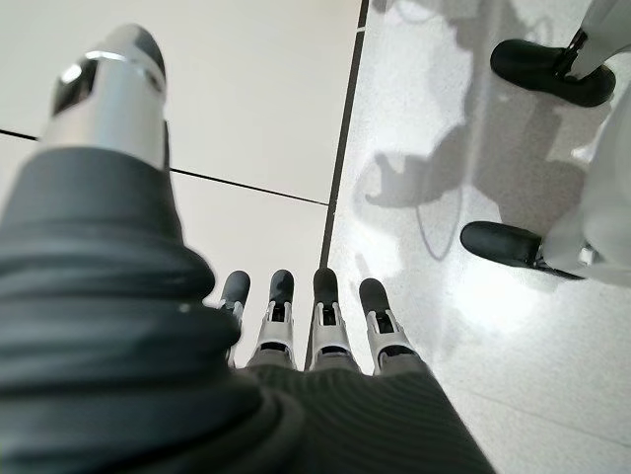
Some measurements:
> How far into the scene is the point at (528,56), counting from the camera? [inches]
20.3 in
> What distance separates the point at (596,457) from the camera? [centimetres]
50.0 cm
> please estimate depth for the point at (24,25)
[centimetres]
19.0 cm
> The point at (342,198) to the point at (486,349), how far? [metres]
0.386 m
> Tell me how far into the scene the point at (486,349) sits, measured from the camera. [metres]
0.570 m
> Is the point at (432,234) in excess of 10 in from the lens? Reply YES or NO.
YES
